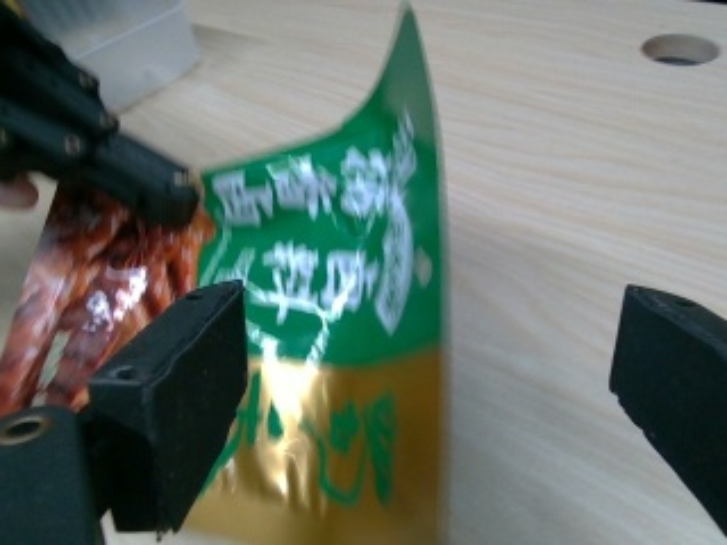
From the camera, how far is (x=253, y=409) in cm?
17.5

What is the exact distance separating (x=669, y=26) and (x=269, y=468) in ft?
1.356

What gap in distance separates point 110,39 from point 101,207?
0.774 ft

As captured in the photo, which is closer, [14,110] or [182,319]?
[182,319]

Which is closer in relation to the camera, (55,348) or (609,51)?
(55,348)

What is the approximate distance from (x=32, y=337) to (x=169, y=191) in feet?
0.248

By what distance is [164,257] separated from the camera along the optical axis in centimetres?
20.7

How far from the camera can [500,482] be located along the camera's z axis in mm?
169

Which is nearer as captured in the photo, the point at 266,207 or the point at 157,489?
the point at 157,489

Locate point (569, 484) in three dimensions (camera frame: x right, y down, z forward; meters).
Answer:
(0.070, 0.072, 0.165)

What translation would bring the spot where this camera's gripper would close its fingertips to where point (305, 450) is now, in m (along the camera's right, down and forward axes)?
(-0.032, 0.053, 0.053)

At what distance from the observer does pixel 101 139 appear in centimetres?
20.4

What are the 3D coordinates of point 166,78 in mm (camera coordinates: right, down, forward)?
(-166, -165, 422)

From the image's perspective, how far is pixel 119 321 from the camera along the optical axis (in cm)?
19.7

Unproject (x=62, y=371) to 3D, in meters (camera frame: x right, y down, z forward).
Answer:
(-0.113, 0.037, 0.189)

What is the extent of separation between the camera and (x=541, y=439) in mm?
176

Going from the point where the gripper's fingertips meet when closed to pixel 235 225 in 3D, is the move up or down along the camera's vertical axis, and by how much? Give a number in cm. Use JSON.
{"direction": "up", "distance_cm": 2.6}

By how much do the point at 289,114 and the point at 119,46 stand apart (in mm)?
145

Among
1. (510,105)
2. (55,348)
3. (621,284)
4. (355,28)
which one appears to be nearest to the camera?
(55,348)

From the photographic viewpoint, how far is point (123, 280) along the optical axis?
203mm

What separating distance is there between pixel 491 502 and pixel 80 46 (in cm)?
41.6

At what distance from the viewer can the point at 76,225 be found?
20.9 centimetres

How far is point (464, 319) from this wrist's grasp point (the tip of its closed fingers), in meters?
0.110

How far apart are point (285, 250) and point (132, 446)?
5.28 inches

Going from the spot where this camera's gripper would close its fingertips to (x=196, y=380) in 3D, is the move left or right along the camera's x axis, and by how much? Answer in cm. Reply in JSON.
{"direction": "left", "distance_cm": 3.8}

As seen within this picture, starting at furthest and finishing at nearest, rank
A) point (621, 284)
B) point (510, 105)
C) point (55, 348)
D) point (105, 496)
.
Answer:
point (510, 105), point (621, 284), point (55, 348), point (105, 496)

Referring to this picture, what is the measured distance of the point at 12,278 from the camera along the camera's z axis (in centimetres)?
28.7
